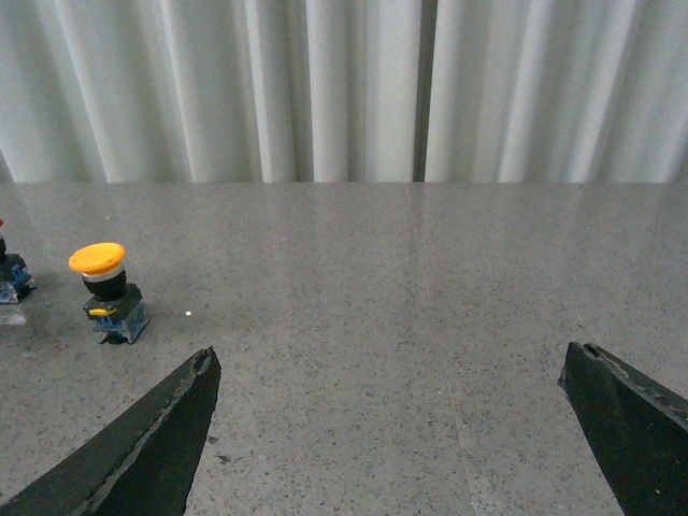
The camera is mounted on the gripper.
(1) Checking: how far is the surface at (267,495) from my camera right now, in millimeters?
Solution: Roughly 236 millimeters.
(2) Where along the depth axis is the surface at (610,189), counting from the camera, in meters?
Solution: Roughly 0.637 meters.
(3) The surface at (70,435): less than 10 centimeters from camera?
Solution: No.
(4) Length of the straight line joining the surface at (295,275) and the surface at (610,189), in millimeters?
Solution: Roughly 508 millimeters.
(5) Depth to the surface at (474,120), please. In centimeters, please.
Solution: Roughly 65.0 centimeters.
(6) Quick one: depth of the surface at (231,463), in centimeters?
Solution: Roughly 25.2 centimeters.
